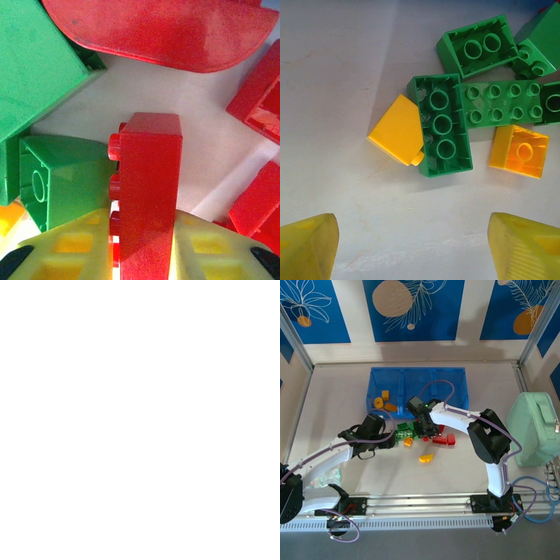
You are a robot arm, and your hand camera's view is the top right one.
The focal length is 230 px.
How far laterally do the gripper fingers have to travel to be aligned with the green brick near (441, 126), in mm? 19 to the right
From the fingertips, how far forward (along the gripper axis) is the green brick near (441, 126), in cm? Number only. 7.1
